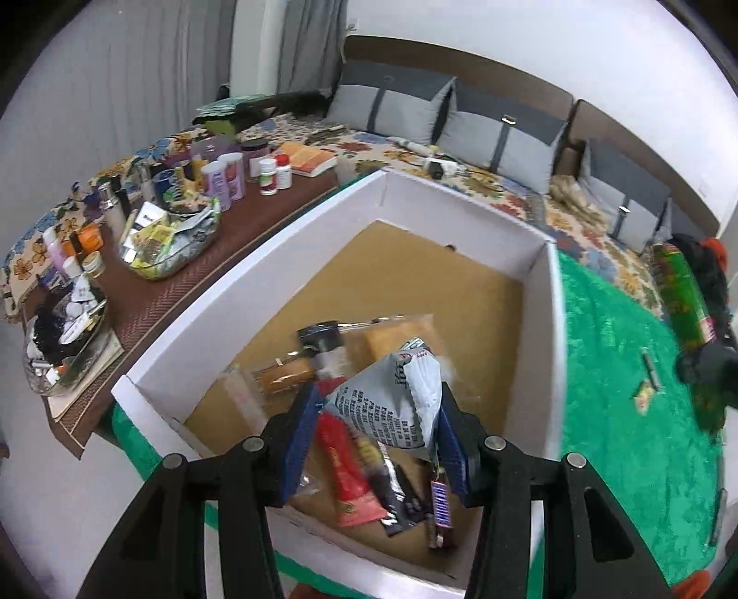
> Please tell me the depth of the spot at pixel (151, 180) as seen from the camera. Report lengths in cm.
51.3 cm
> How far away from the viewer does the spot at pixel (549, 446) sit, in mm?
170 mm
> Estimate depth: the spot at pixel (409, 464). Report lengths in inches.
9.6 in
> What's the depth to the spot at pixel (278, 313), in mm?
335 mm
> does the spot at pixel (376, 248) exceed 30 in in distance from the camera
no
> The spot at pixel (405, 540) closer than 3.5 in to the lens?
no
